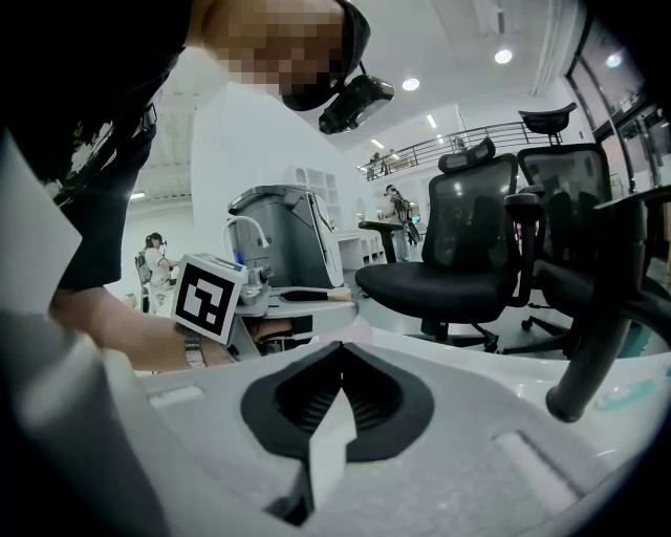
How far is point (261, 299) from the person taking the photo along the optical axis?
14.9 centimetres

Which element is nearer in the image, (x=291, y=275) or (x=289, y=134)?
(x=291, y=275)

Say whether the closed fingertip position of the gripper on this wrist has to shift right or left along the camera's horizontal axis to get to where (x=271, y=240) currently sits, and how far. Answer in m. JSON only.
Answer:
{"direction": "left", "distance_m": 0.423}

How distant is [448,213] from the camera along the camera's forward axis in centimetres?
75.2

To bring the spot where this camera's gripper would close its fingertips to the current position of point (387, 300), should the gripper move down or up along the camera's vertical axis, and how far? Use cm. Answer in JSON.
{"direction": "down", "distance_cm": 5.9}

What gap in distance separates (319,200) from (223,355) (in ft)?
4.184

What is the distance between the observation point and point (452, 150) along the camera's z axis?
3937 millimetres

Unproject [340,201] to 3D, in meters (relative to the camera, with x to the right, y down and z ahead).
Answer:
(0.032, -1.302, 3.184)

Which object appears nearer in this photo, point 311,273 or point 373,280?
point 373,280

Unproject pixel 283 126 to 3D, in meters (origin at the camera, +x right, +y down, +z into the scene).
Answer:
(-0.983, -2.459, 2.215)

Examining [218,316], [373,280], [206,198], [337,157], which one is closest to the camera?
[218,316]

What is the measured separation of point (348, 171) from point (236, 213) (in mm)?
3207

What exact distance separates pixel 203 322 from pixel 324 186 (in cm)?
300.9

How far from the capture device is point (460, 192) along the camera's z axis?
0.691m

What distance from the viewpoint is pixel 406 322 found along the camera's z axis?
114.1 centimetres

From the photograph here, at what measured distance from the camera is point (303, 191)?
104.9 centimetres

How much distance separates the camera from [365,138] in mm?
6004

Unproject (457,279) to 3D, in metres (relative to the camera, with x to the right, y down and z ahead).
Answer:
(0.375, 0.049, 0.430)

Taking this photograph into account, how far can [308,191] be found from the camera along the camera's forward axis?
3.629 feet

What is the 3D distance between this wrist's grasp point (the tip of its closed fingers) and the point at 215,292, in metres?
0.107

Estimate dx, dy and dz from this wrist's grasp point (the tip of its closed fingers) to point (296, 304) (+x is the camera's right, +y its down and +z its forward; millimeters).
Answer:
(-37, -11, 53)

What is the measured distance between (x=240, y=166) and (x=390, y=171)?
5.766 m

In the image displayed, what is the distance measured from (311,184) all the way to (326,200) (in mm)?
408

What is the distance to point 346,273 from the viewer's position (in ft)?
9.005

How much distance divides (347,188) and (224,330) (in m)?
3.734

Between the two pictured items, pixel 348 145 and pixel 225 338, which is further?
pixel 348 145

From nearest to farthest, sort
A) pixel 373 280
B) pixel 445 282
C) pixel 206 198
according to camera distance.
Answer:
1. pixel 445 282
2. pixel 373 280
3. pixel 206 198
